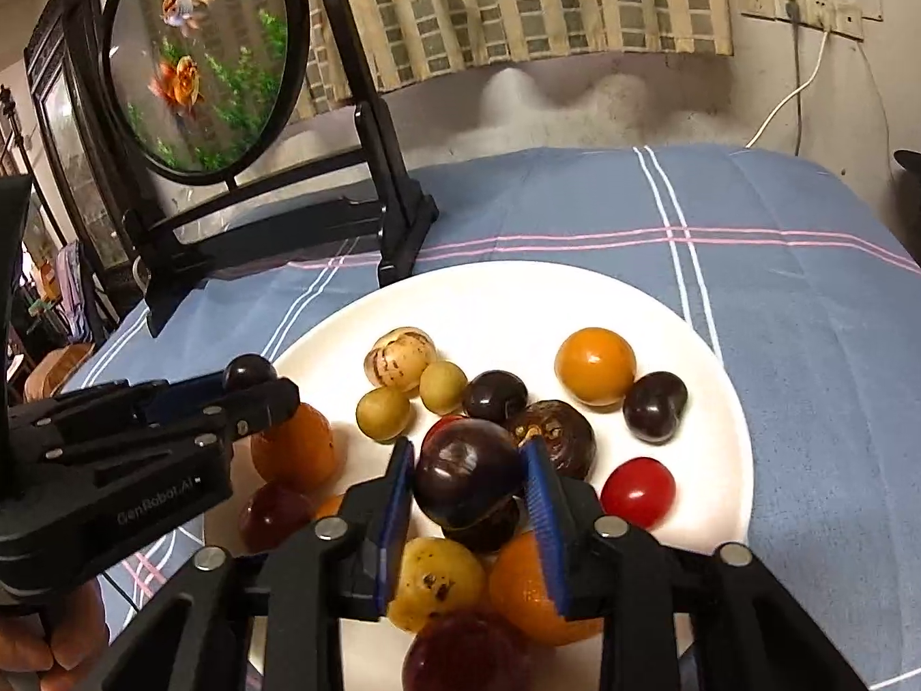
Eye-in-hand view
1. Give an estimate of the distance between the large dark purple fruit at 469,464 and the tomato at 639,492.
7.3 cm
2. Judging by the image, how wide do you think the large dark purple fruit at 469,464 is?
3.1 cm
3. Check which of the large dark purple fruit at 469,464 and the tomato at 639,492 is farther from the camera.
The tomato
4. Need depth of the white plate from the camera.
24.8 cm
